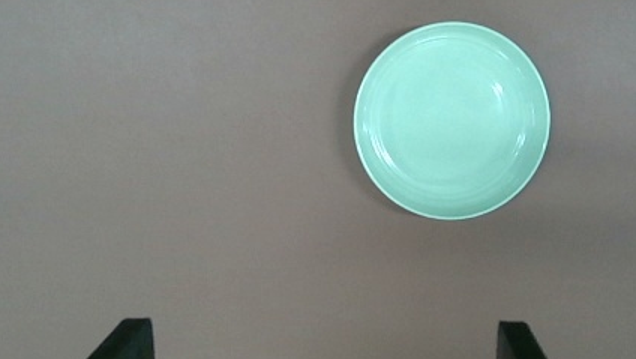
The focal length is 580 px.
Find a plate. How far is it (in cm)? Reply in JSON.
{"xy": [452, 111], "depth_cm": 60.9}
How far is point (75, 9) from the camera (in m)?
0.584
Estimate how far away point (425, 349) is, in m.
0.635
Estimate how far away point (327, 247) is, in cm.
61.9
